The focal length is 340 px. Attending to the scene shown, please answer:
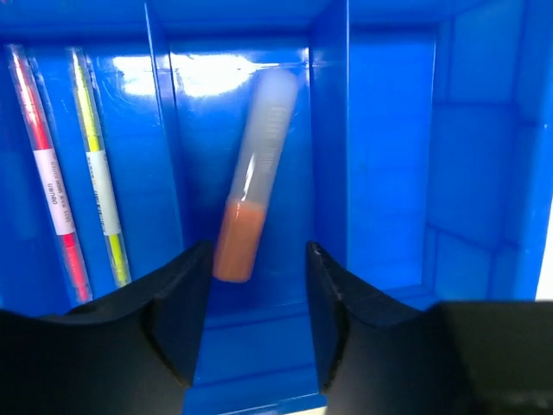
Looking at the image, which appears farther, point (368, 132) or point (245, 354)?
point (368, 132)

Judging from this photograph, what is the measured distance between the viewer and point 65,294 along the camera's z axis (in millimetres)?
208

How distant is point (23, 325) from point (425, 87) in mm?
235

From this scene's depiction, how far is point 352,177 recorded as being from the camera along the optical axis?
223mm

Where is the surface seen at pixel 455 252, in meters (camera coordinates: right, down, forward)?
(0.118, 0.026, 0.214)

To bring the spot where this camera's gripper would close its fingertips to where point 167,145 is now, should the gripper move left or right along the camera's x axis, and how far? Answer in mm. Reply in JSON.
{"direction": "left", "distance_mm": 42}

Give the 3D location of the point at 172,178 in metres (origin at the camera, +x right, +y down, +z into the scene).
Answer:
(-0.047, -0.015, 0.163)

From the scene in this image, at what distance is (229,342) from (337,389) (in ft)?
0.433

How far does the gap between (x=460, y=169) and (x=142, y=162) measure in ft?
0.620

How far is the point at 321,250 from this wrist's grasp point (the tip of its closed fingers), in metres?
0.032

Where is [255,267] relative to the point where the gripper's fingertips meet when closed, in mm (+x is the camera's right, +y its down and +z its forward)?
(-4, 21, 79)

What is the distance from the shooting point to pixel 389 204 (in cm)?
23.3

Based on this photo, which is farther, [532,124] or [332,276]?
[532,124]

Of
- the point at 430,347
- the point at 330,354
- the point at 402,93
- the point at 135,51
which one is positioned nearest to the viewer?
the point at 430,347

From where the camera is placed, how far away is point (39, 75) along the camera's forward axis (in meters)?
0.179

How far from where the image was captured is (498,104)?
167 millimetres

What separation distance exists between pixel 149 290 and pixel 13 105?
6.20 inches

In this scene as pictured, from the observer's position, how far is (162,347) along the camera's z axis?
0.282 feet

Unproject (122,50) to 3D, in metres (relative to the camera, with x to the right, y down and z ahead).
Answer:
(-0.080, -0.087, 0.182)

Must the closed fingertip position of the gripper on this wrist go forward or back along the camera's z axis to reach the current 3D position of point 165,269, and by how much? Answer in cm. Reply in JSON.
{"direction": "back", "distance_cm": 4.2}

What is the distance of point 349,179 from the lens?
6.45 inches

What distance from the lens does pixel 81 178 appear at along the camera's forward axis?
7.73 inches

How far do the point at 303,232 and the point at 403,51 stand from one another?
0.422 ft

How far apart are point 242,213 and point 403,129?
0.121 m

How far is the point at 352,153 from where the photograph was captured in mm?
219

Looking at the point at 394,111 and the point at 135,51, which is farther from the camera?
the point at 394,111

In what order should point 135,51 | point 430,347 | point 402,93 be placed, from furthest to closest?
point 402,93 → point 135,51 → point 430,347
